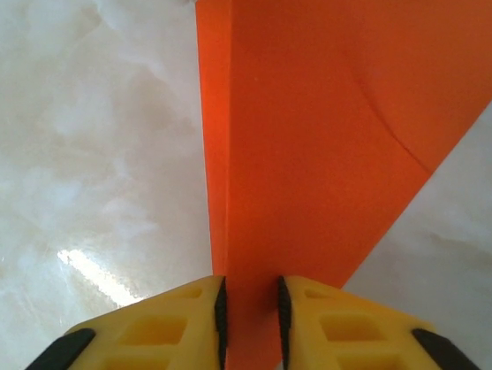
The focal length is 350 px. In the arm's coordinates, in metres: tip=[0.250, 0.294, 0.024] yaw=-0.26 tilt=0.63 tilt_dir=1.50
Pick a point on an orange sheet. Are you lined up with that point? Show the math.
Orange sheet: at (351, 60)
Spot straight below the gripper: (257, 289)
Error right in the picture ≈ 0.030 m
Error up in the picture ≈ 0.067 m
Picture right, in the arm's axes = (cos(yaw), sin(yaw)) = (cos(-0.26), sin(-0.26)) = (0.966, -0.257)
Picture up, in the arm's axes = (-sin(yaw), cos(yaw)) = (0.257, 0.966)
Move = error right × picture right + error up × picture up = 0.030 × (0.966, -0.257) + 0.067 × (0.257, 0.966) = (0.046, 0.057) m
Goal = tip + move = (0.250, 0.294) + (0.046, 0.057) = (0.296, 0.351) m
Length of the move = √(0.046² + 0.057²) = 0.073 m
Lined up (within 0.02 m)? 0.073 ≥ 0.02, so no
